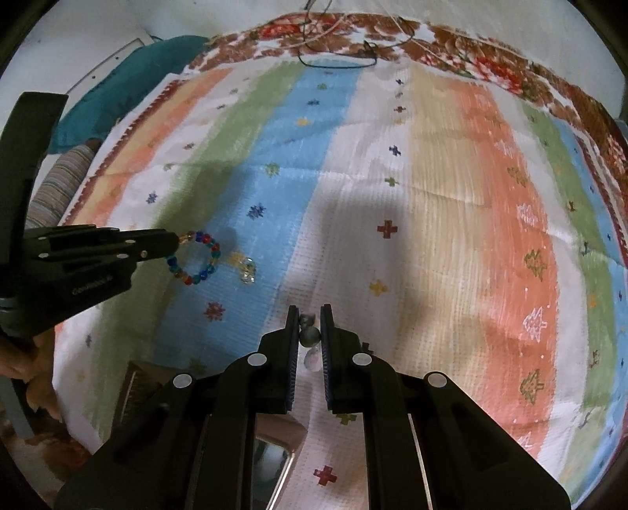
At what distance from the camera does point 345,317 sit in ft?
0.640

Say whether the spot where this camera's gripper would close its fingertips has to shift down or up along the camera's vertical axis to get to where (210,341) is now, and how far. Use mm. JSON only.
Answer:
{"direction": "down", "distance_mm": 43}

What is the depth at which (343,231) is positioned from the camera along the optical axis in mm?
230

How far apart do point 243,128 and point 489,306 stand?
1.321 feet

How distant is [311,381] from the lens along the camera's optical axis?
178 mm

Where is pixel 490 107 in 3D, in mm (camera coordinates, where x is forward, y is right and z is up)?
(310, 350, 295)

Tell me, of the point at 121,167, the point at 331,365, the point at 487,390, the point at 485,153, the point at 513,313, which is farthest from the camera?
the point at 121,167

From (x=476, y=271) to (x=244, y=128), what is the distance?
0.370 metres

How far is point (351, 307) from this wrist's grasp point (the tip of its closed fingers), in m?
0.076

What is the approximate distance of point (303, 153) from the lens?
0.284 metres

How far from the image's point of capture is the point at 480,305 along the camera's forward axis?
0.599 ft

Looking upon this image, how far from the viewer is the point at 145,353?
7.65 inches

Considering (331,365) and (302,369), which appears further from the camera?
(302,369)

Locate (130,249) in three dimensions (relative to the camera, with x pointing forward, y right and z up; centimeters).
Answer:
(10.8, -10.3, 0.4)

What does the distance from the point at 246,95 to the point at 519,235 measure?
505 millimetres

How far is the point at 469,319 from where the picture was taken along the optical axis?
0.589ft

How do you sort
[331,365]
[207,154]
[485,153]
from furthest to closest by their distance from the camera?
[207,154] → [485,153] → [331,365]

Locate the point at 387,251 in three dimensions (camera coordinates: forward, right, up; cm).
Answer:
(21.5, 6.8, 0.4)

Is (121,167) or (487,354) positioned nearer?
(487,354)

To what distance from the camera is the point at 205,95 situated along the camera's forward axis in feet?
1.390

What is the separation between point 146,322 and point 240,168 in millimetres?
221

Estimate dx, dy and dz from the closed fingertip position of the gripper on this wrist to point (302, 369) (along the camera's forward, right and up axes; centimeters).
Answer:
(5.4, -1.0, -5.6)

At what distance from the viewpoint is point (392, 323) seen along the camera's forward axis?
0.187 metres

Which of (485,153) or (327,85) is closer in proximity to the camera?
(485,153)

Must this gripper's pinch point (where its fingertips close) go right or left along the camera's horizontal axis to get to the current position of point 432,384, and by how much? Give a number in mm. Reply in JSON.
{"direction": "right", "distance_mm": 35}

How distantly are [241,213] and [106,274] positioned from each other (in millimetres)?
192

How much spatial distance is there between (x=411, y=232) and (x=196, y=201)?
0.255 metres
